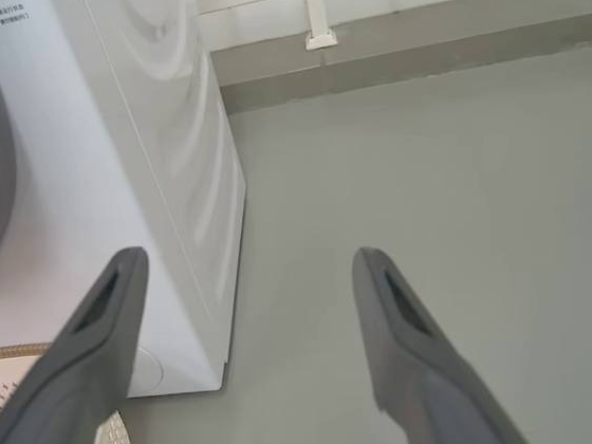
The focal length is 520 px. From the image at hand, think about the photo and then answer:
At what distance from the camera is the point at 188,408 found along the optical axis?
1.870 feet

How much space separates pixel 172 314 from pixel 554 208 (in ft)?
1.653

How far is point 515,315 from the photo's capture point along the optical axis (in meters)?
0.586

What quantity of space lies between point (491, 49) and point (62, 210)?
91.5 centimetres

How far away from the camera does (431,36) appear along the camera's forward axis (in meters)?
1.059

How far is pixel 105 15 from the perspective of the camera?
378 millimetres

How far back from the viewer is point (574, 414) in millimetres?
492

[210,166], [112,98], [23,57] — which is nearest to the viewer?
[23,57]

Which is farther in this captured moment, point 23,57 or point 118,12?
point 118,12

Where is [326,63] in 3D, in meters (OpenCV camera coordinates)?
(0.059, -0.323, 1.048)

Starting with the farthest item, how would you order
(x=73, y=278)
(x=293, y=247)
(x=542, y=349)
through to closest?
(x=293, y=247) → (x=542, y=349) → (x=73, y=278)

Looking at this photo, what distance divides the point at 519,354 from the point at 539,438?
0.288 feet

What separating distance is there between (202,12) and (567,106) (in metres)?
0.706

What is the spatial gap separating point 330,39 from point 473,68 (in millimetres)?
291

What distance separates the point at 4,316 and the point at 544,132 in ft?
2.567

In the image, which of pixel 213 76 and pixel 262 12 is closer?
pixel 213 76

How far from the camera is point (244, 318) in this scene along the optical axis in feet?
2.148

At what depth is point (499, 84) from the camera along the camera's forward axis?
0.984 m

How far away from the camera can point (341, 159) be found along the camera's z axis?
2.917 feet

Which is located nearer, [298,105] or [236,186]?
[236,186]

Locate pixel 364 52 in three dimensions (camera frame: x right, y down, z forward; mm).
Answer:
(138, -352, 1070)

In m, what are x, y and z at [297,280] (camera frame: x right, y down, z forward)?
(-0.001, 0.075, 0.688)

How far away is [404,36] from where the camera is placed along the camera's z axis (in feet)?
3.575
